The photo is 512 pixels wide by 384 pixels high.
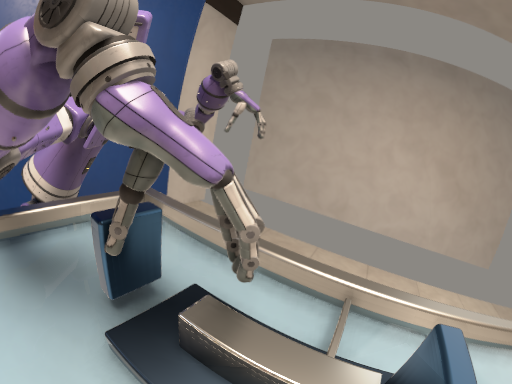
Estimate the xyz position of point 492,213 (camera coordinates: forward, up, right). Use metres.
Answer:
(2.081, -0.340, 3.738)

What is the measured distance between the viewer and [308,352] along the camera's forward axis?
0.14m

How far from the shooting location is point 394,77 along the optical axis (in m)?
2.68

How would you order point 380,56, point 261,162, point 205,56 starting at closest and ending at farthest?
1. point 205,56
2. point 380,56
3. point 261,162

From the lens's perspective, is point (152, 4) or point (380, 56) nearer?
point (152, 4)

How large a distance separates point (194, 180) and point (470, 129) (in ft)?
13.08

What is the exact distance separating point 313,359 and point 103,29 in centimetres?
26.8

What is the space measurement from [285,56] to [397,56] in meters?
1.97

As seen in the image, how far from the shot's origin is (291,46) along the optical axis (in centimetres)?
342.0

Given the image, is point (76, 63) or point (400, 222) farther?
point (400, 222)

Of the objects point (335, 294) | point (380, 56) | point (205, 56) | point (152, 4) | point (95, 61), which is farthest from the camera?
point (380, 56)

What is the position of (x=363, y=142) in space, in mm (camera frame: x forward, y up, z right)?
(3110, 763, 1657)

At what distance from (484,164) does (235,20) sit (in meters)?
4.30

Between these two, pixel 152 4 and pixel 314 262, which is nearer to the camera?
pixel 314 262

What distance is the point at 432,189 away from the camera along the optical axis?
2637 millimetres

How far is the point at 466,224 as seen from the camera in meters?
2.36

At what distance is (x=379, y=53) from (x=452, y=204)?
263.4cm

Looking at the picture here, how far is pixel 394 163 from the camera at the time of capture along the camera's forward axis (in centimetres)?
290.8

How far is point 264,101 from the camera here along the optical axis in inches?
151.18

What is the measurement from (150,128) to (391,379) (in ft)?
0.89

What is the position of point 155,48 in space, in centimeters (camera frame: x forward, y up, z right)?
(132.9, 108.8, -76.2)

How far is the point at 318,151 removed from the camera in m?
3.49

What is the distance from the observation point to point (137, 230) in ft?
0.68
